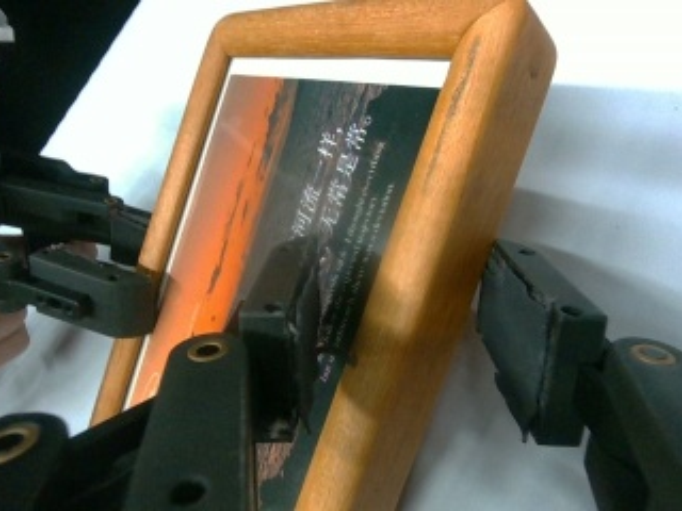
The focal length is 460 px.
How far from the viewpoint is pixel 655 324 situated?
10.4 cm

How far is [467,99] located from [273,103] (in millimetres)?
69

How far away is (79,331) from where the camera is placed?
0.269m

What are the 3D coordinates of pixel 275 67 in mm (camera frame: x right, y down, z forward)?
(-19, -57, 140)

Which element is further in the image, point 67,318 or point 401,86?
point 67,318

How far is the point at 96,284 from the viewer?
0.152m

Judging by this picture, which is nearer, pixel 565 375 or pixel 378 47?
pixel 565 375

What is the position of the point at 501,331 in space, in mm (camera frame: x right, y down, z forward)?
(30, 14, 84)

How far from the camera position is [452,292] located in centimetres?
8.4

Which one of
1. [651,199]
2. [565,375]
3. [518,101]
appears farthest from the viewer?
[651,199]

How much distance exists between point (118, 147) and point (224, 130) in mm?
237

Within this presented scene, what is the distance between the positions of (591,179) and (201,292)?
12.0cm

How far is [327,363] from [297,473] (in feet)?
0.094

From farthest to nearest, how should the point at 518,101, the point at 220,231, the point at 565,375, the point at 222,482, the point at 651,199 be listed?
the point at 220,231 → the point at 651,199 → the point at 518,101 → the point at 565,375 → the point at 222,482

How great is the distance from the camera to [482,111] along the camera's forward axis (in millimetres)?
86

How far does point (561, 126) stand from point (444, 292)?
3.10 inches

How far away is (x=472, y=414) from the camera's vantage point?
0.122m

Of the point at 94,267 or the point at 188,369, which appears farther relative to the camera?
the point at 94,267

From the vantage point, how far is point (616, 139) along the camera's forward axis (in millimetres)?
126

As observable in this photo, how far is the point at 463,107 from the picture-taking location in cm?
8.7

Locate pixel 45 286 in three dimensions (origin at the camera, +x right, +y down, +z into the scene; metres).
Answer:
(-0.097, 0.010, 0.154)

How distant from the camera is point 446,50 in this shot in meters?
0.095

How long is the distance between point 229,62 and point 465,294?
0.394 feet
